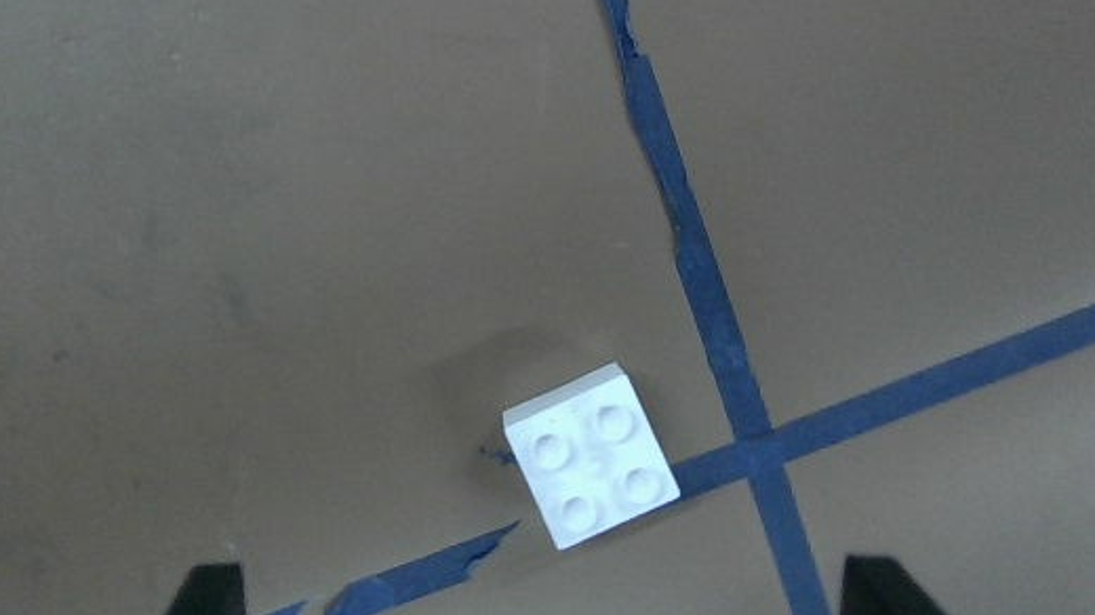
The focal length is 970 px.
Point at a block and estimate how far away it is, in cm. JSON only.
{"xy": [584, 443], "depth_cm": 22.7}
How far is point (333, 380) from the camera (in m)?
0.24
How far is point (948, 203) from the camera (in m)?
0.24
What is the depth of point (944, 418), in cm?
25.1
